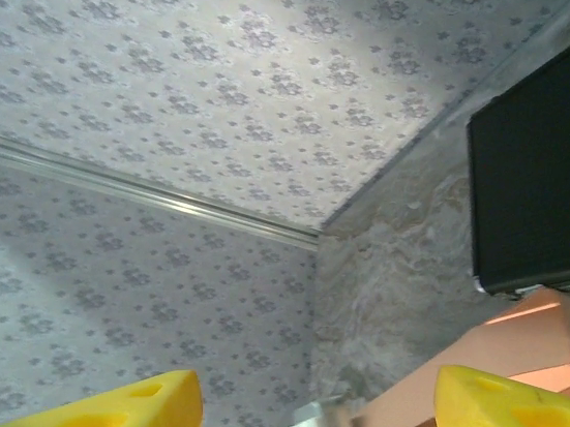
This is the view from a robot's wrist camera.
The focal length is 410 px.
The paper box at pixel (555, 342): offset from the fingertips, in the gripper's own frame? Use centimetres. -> 10.8 centimetres right; 4.9 centimetres down; 7.3 centimetres forward
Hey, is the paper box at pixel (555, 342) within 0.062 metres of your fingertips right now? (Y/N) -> N
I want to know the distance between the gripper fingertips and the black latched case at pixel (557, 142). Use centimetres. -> about 34.0 centimetres
